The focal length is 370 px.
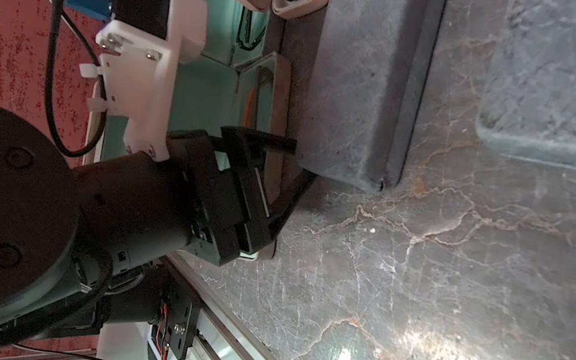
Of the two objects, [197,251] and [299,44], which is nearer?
[197,251]

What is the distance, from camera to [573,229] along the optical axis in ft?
0.427

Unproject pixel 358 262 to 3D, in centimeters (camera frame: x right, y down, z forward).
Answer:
(4.6, 4.9, 22.5)

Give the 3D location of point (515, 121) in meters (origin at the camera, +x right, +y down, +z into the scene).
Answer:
(0.085, -0.021, 0.128)

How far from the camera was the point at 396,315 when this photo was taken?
0.635 ft

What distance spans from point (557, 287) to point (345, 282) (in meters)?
0.127

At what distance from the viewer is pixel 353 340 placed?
216 millimetres

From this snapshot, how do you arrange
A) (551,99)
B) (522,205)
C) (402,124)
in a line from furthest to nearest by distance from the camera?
(402,124) → (522,205) → (551,99)

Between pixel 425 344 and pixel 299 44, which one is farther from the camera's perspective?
pixel 299 44

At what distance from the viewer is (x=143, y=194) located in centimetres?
20.7

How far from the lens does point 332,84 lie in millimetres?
239

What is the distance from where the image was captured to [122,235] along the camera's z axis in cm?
19.9

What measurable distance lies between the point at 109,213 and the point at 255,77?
0.194 meters

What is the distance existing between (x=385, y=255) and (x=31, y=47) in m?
0.649

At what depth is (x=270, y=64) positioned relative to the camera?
0.335 metres

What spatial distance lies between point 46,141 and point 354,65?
15.7 centimetres

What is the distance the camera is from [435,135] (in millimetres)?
196

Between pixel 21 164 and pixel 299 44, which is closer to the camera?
pixel 21 164

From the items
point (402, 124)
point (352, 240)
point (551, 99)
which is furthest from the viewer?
point (352, 240)

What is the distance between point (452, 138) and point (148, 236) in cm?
16.7

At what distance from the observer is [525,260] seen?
143 mm

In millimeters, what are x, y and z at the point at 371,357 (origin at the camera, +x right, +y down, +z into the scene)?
(49, 99, 203)

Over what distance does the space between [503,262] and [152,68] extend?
0.672 feet
